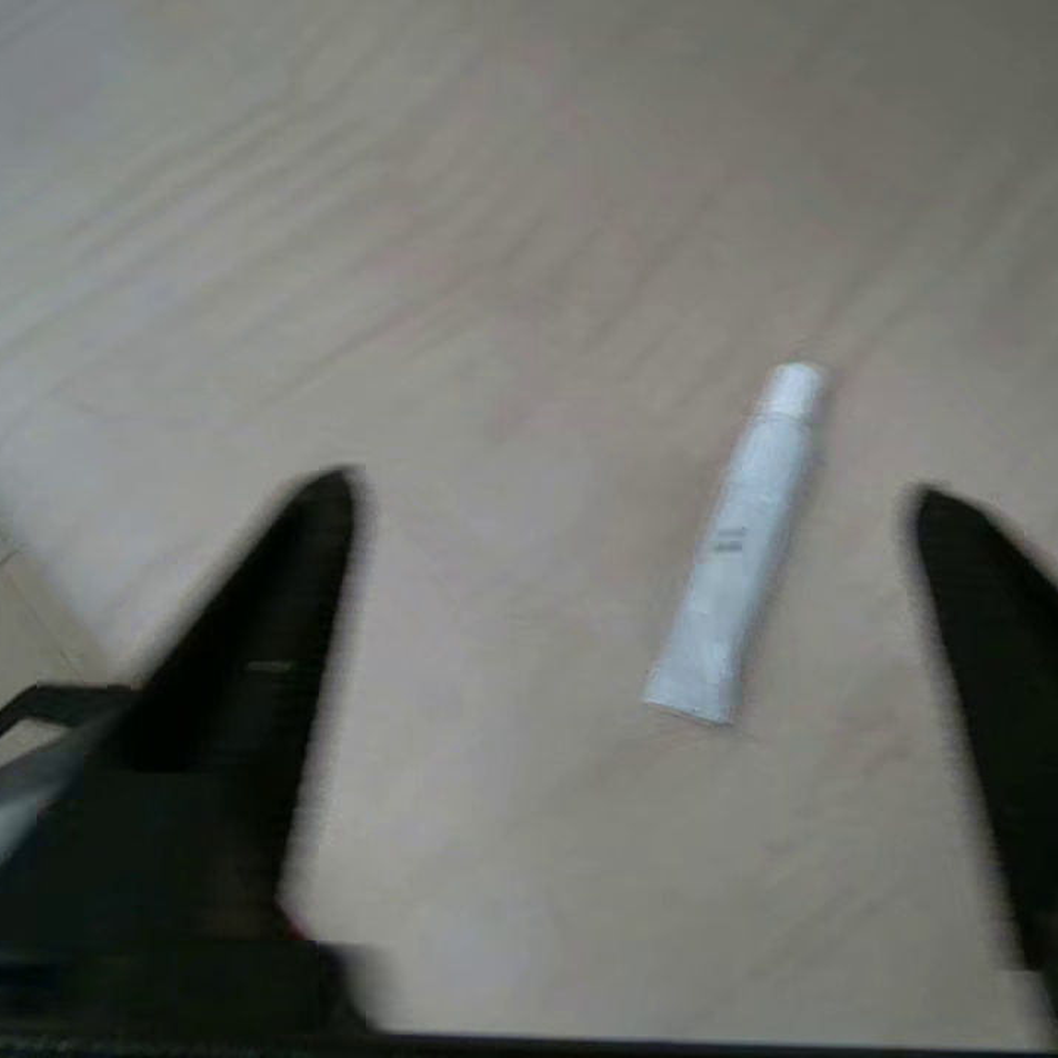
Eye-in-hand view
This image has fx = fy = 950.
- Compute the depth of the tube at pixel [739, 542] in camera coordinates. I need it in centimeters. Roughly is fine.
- About 18 centimeters.
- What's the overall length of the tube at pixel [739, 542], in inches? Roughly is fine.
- 3 inches or so.
